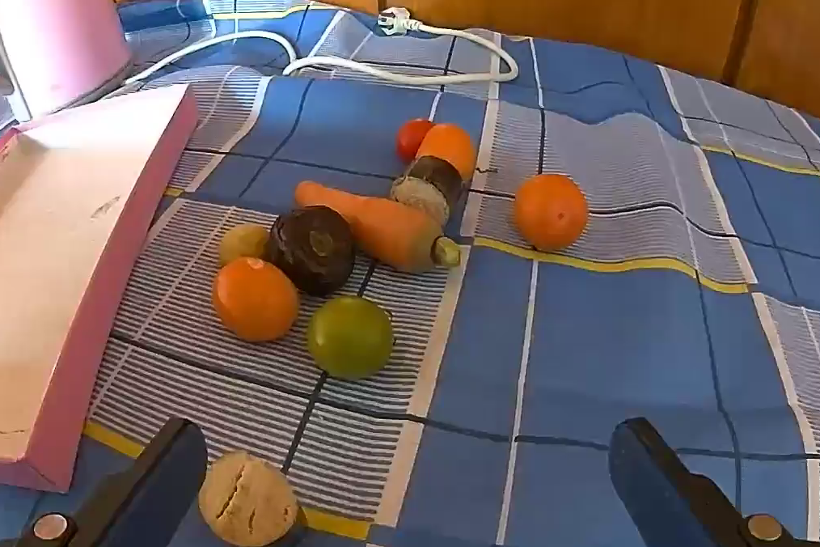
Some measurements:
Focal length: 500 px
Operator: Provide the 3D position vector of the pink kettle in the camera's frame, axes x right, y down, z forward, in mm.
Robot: (-322, -239, 303)
